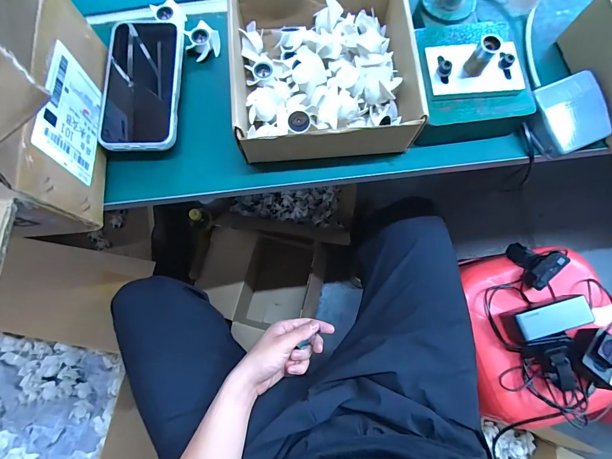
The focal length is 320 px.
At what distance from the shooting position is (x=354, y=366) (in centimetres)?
46.3

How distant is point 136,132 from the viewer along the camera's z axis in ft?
1.520

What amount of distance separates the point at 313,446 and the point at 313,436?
13mm

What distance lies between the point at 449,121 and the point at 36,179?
398 millimetres

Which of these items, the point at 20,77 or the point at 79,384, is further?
the point at 79,384

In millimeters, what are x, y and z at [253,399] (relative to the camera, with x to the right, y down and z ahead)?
(-74, 240, 450)

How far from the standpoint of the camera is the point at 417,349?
45.2 cm

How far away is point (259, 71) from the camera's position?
0.397 metres

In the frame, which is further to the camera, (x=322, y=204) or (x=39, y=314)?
(x=322, y=204)

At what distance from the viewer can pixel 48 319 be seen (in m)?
0.754

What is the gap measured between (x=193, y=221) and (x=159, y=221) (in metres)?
0.088

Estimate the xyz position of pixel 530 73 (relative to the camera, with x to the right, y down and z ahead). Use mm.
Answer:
(284, -197, 414)

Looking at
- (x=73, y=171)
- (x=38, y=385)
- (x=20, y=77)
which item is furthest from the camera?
(x=38, y=385)

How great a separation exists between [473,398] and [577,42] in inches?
18.96

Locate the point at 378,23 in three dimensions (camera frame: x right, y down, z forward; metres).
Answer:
(0.089, -0.254, 0.404)

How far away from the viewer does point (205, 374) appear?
0.483 meters

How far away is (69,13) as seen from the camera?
33.4 cm

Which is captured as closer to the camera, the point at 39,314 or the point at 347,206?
the point at 39,314

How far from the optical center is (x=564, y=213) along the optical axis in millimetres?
1035

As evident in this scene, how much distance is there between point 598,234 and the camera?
3.223ft

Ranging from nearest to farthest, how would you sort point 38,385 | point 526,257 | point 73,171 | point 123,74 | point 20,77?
point 20,77 < point 73,171 < point 123,74 < point 526,257 < point 38,385

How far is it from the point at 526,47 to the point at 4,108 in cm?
54.4

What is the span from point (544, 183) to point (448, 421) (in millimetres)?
949
